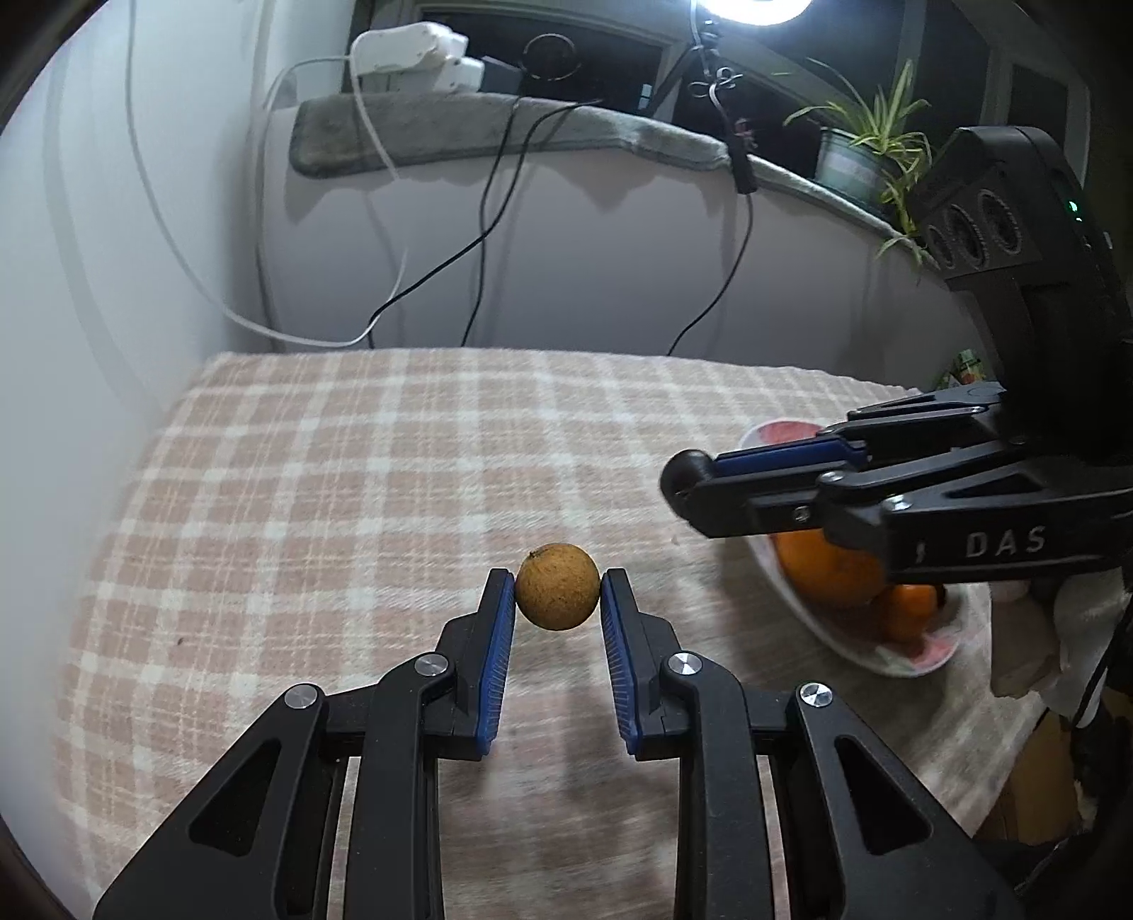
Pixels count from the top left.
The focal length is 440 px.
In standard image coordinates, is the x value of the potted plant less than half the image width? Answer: No
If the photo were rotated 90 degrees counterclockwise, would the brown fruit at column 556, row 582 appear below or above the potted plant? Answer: Below
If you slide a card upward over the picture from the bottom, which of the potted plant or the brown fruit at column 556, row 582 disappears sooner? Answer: The brown fruit
